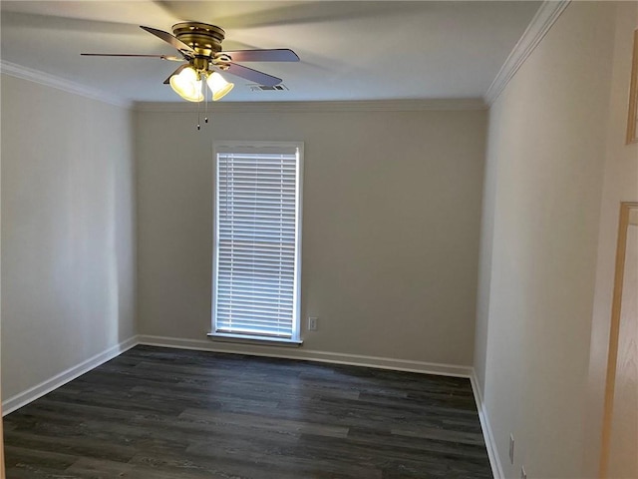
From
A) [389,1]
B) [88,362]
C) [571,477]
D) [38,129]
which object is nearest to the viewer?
[571,477]

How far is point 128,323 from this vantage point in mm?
4883

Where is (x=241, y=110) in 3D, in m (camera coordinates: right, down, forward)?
(-0.74, -1.24, 4.61)

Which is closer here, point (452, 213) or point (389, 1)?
point (389, 1)

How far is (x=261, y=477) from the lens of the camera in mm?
2801

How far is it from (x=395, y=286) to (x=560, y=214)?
2752mm

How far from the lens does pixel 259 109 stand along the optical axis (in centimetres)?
458

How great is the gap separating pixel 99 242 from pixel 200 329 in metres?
1.32

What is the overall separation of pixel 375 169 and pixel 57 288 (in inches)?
113

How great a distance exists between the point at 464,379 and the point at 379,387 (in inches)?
32.5

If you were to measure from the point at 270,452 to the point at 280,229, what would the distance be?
7.15ft

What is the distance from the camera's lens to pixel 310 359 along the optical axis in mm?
4703

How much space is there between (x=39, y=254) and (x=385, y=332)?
300 cm

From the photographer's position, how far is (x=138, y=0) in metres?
2.13

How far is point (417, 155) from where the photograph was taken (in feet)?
14.2

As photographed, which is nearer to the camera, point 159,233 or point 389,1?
point 389,1

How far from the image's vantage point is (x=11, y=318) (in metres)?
3.46

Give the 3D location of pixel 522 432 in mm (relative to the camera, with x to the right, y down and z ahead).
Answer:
(959, 908, 2260)

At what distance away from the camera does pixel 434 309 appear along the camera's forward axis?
443cm

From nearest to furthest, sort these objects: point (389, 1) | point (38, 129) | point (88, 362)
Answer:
1. point (389, 1)
2. point (38, 129)
3. point (88, 362)

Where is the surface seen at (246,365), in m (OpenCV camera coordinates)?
(-0.68, 1.19, 4.53)

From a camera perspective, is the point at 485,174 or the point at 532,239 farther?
the point at 485,174

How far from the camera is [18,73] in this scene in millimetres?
3391
